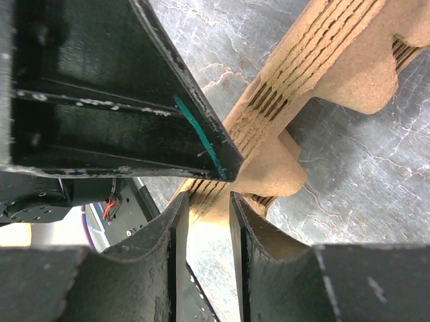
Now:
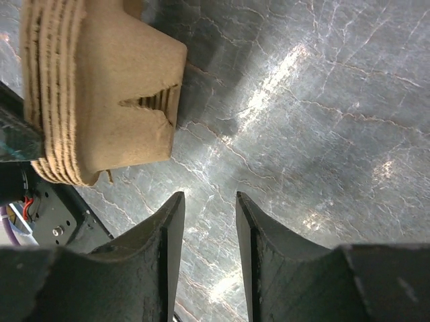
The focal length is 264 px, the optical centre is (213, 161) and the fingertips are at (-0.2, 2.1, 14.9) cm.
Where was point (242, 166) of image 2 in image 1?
[312, 203]
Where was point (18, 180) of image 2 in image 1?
[107, 184]
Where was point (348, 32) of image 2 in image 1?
[424, 107]
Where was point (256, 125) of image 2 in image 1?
[330, 170]
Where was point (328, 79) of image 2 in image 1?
[401, 142]
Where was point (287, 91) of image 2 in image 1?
[362, 147]
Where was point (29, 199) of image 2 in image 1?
[112, 201]
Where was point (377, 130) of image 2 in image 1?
out of view
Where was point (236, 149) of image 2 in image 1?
[309, 187]
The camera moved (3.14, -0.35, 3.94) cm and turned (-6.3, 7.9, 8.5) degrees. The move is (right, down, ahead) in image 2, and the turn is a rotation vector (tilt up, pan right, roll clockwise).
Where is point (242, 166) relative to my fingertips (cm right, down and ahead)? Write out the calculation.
In image 1: (312, 203)
Lens distortion: small
Corrected for the turn = (312, 203) rotated by (6.3, -7.9, -8.5) degrees = (274, 161)
Parallax in x = 274 - 242 = 32 px
Pixels from centre = 274 - 213 = 61 px
Depth = (focal length × move right - pixels from centre × move ahead) / parallax = (264 × 3.14 - 61 × 3.94) / 32 = (828.96 - 240.34) / 32 = 588.62 / 32 = 18.4 cm
Right of the camera = (x - centre x) × depth / focal length = (242 - 213) × 18.4 / 264 = 2.0 cm
Down from the camera = (y - centre y) × depth / focal length = (166 - 161) × 18.4 / 264 = 0.3 cm
From the fingertips = (right, down, depth) - fingertips = (2.0, 0.3, 18.4) - (-0.2, 2.1, 14.9) = (2.2, -1.8, 3.5) cm
Would the fingertips close on that exact spot? no
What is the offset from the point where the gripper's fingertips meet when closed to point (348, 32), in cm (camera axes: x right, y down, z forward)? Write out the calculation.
In image 1: (424, 107)
Lens distortion: small
Corrected for the turn = (424, 107) rotated by (6.3, -7.9, -8.5) degrees = (364, 56)
Parallax in y = 56 - 32 = 24 px
Pixels from centre = 56 - 161 = -105 px
Depth = (focal length × move down - pixels from centre × move ahead) / parallax = (264 × (-0.35) - (-105) × 3.94) / 24 = (-92.4 - (-413.7)) / 24 = 321.3 / 24 = 13.4 cm
Right of the camera ≈ 6.9 cm
Down from the camera ≈ -6.7 cm
From the fingertips = (right, down, depth) - fingertips = (6.9, -6.7, 13.4) - (-0.2, 2.1, 14.9) = (7.1, -8.8, -1.5) cm
Would the fingertips close on that exact spot? no
